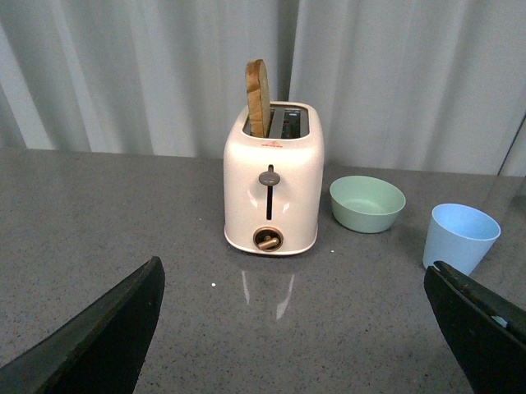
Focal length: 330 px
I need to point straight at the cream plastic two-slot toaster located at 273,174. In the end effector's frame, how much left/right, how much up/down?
0.3 cm right; 8.8 cm down
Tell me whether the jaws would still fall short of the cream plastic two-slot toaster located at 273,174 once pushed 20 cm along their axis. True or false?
true
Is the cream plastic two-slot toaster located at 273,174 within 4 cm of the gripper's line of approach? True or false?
false
